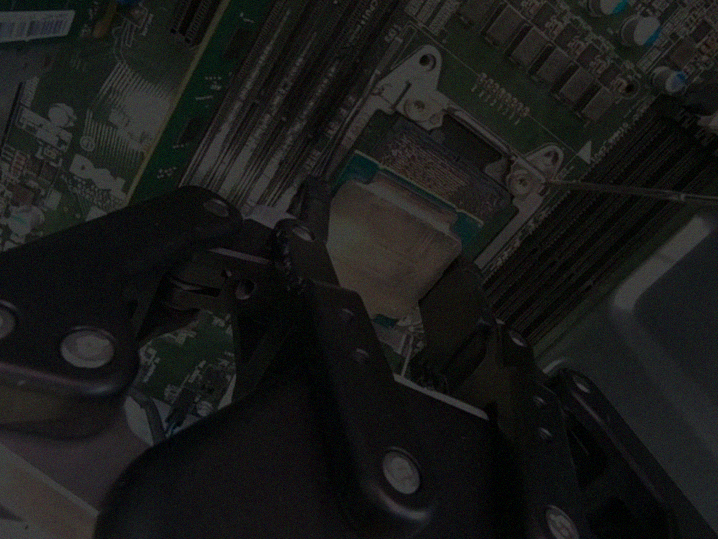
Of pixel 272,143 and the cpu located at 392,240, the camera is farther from pixel 272,143.
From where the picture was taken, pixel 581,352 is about 20 cm away.
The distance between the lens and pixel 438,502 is 6 cm.
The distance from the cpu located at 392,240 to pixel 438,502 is 9 cm.
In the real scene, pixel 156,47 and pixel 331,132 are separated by 6 cm, point to point.
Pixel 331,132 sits 16 cm from the camera.
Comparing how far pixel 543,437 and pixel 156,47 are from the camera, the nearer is pixel 543,437.
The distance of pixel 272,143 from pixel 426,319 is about 8 cm.
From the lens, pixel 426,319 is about 15 cm away.
